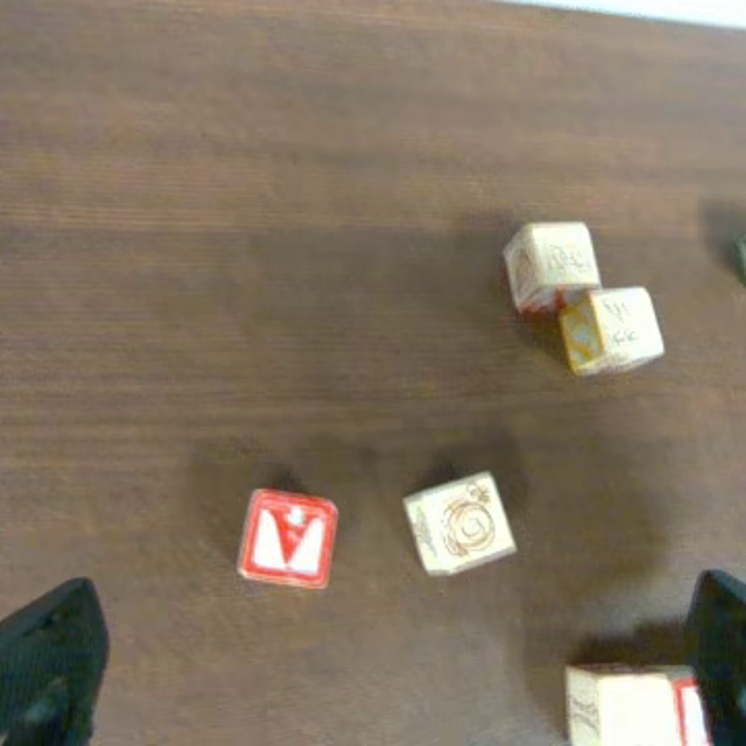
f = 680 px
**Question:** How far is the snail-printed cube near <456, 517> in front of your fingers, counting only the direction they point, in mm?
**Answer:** 137 mm

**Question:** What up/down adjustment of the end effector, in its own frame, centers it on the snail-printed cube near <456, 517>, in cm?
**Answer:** 9.0 cm down

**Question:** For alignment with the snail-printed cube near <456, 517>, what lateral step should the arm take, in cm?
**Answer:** 2.2 cm to the right

